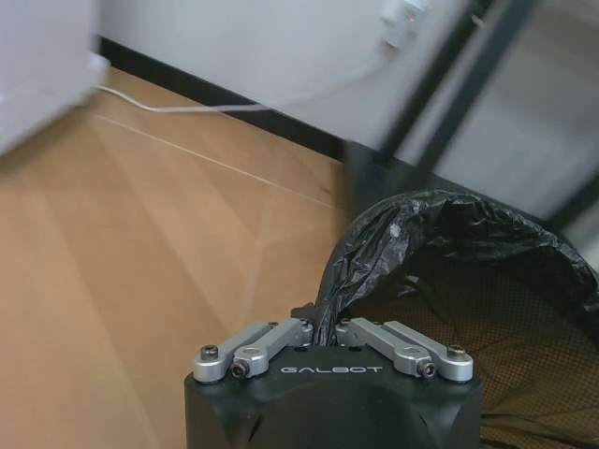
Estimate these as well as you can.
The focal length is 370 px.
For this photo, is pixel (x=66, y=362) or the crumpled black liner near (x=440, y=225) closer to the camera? the crumpled black liner near (x=440, y=225)
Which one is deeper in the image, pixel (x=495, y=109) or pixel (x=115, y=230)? pixel (x=495, y=109)
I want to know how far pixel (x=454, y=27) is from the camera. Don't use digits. twenty-seven inches
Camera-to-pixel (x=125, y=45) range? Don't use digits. thirty-four inches
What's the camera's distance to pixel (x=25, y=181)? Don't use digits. twenty-two inches
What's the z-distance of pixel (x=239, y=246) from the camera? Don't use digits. twenty-five inches
